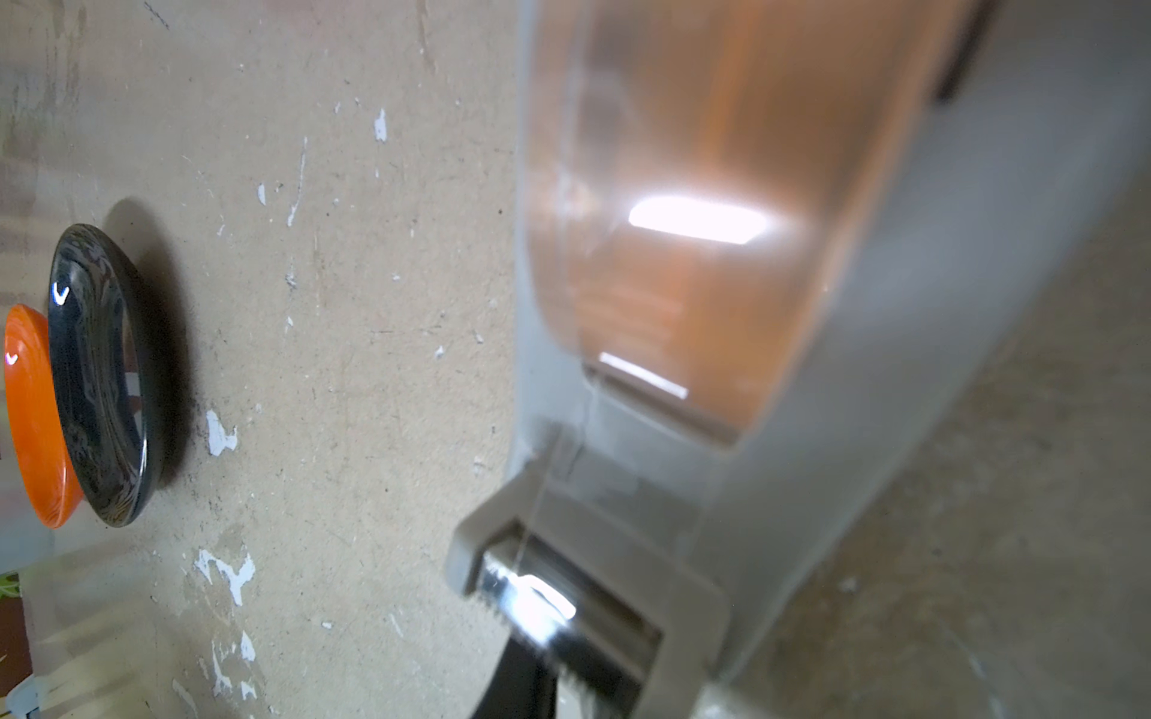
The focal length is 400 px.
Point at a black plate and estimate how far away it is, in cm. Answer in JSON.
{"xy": [102, 310], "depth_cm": 21.7}
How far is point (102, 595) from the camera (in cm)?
30.9
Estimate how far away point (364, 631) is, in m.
0.148
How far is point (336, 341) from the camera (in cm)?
14.2
